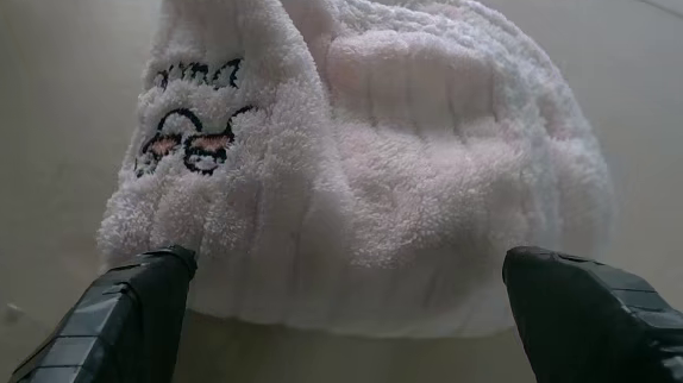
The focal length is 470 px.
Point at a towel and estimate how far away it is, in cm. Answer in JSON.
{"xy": [351, 145], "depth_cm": 11.0}
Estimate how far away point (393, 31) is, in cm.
12.8
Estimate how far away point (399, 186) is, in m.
0.104
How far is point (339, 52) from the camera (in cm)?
12.0
